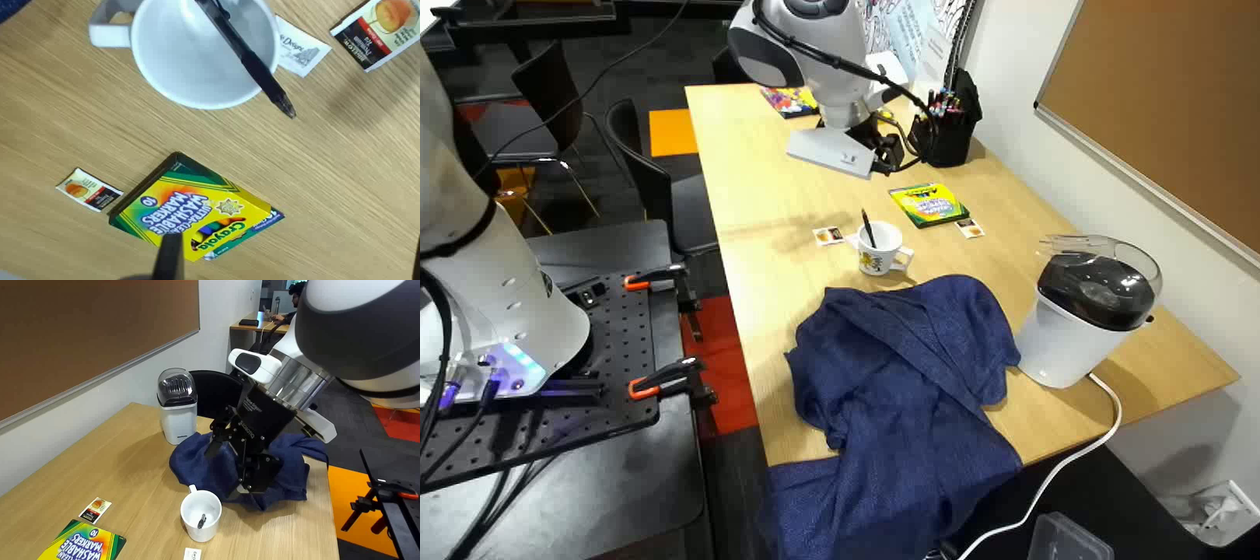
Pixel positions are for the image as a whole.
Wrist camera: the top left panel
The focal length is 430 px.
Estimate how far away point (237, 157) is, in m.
0.478
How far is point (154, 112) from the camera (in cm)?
43.3
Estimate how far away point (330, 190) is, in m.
0.513
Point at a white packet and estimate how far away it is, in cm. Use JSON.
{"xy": [301, 46], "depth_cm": 36.4}
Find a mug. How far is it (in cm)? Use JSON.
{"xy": [184, 54], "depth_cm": 32.4}
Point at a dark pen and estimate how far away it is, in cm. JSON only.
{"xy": [242, 54], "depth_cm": 28.7}
